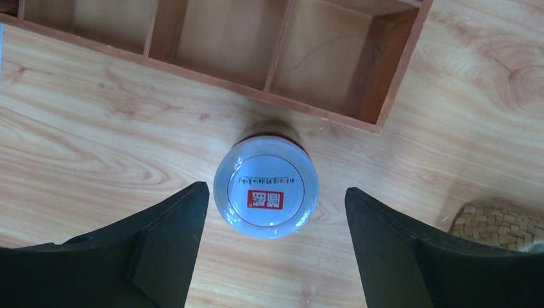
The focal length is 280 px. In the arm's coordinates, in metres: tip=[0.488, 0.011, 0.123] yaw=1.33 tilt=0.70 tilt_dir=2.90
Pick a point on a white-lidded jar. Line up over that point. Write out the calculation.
White-lidded jar: at (266, 195)
Going straight down, the gripper lands at: (275, 187)
Error right in the picture ≈ -0.006 m
Error up in the picture ≈ -0.005 m
Picture right, in the arm's axes = (cos(yaw), sin(yaw)) = (cos(1.33), sin(1.33)) = (0.238, 0.971)
Picture up, in the arm's axes = (-sin(yaw), cos(yaw)) = (-0.971, 0.238)
Move = error right * picture right + error up * picture up = -0.006 * (0.238, 0.971) + (-0.005) * (-0.971, 0.238) = (0.003, -0.007) m
Goal = tip + move = (0.488, 0.011) + (0.003, -0.007) = (0.491, 0.004) m
Length of the move = sqrt(0.003^2 + (-0.007)^2) = 0.008 m
Already lined up (within 0.02 m)? 0.008 < 0.02, so yes
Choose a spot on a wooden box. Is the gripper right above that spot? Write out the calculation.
Wooden box: at (385, 64)
Going straight down, the gripper lands at: (275, 187)
Error right in the picture ≈ 0.082 m
Error up in the picture ≈ 0.080 m
Picture right, in the arm's axes = (cos(yaw), sin(yaw)) = (cos(1.33), sin(1.33)) = (0.238, 0.971)
Picture up, in the arm's axes = (-sin(yaw), cos(yaw)) = (-0.971, 0.238)
Move = error right * picture right + error up * picture up = 0.082 * (0.238, 0.971) + 0.080 * (-0.971, 0.238) = (-0.058, 0.099) m
Goal = tip + move = (0.488, 0.011) + (-0.058, 0.099) = (0.430, 0.110) m
Length of the move = sqrt((-0.058)^2 + 0.099^2) = 0.115 m
Lined up (within 0.02 m)? 0.115 >= 0.02, so no
